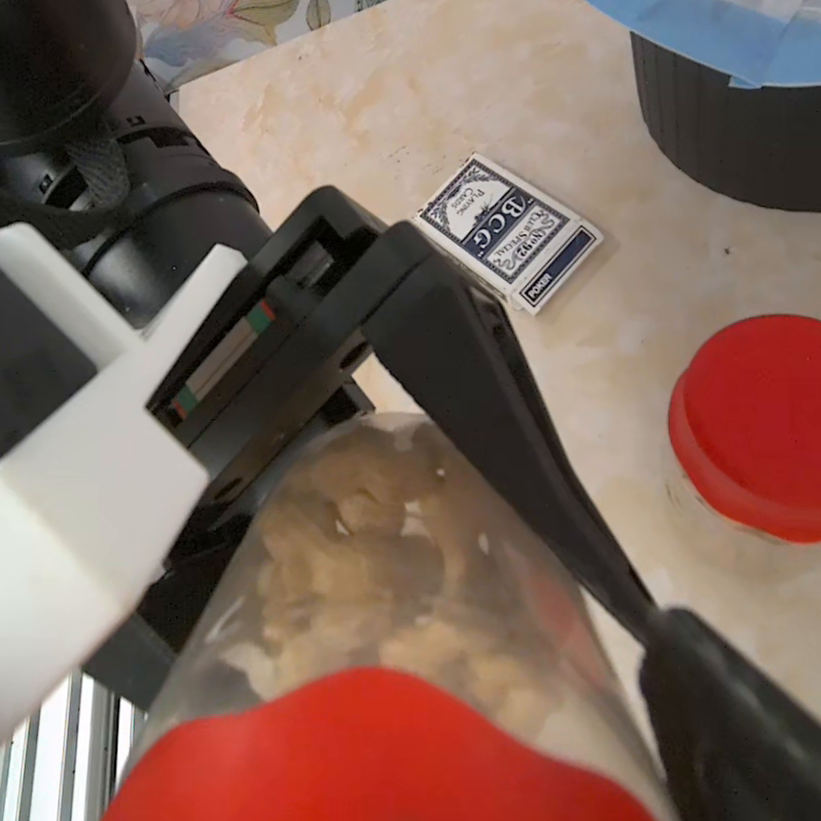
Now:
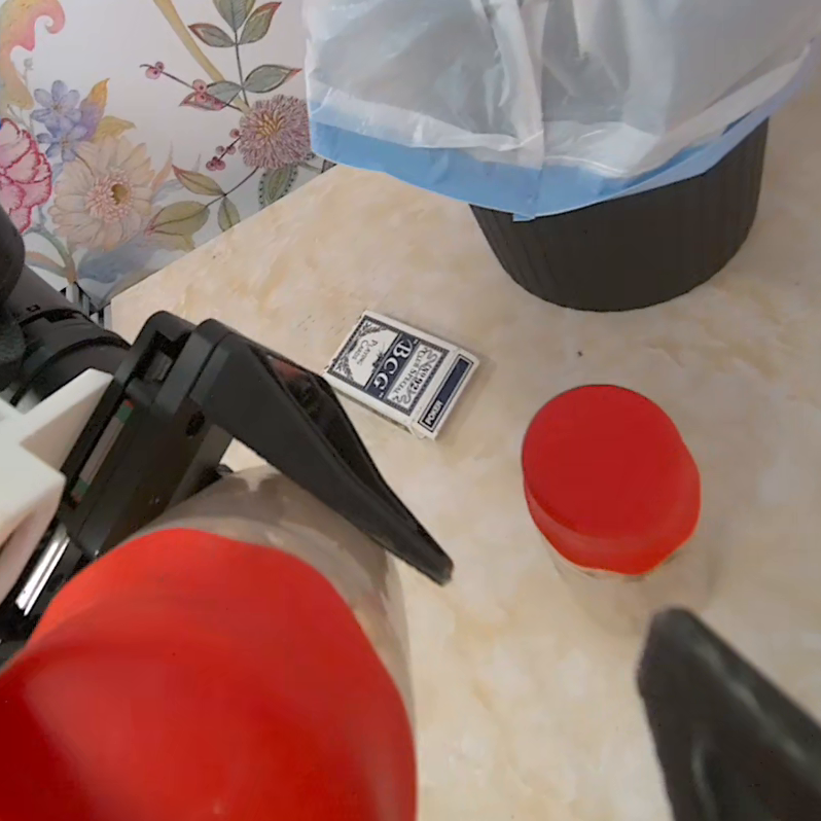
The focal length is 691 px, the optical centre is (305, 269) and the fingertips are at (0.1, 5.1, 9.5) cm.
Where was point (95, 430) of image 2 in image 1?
[212, 332]
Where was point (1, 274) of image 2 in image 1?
[106, 71]
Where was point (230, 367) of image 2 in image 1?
[430, 302]
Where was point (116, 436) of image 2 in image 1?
[245, 349]
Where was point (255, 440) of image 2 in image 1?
[429, 397]
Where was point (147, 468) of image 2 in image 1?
[280, 398]
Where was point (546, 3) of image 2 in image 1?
out of view
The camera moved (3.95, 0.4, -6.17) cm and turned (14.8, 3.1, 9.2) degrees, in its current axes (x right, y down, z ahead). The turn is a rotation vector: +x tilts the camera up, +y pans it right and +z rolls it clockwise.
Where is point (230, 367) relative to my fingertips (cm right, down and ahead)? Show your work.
In image 1: (430, 302)
Lens distortion: small
Corrected for the turn = (430, 302) rotated by (-14.8, -3.1, -9.2) degrees = (415, 467)
Parallax in x = 415 - 230 = 185 px
Pixels from centre = 415 - 305 = 110 px
Depth = (focal length × move right - pixels from centre × move ahead) / parallax = (691 × 3.95 - 110 × (-6.17)) / 185 = (2729.45 - (-678.7)) / 185 = 3408.15 / 185 = 18.4 cm
Right of the camera ≈ -2.0 cm
Down from the camera ≈ 2.4 cm
Offset = (right, down, depth) - fingertips = (-2.0, 2.4, 18.4) - (0.1, 5.1, 9.5) = (-2.1, -2.7, 8.9) cm
Between the fingers? no
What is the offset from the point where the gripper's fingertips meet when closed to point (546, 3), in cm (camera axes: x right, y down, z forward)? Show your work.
In image 1: out of view, so can't triangulate
Estimated depth ≈ 28.2 cm
Right of the camera ≈ 9.9 cm
Down from the camera ≈ -10.1 cm
Offset = (right, down, depth) - fingertips = (9.9, -10.1, 28.2) - (0.1, 5.1, 9.5) = (9.8, -15.2, 18.7) cm
Between the fingers? no
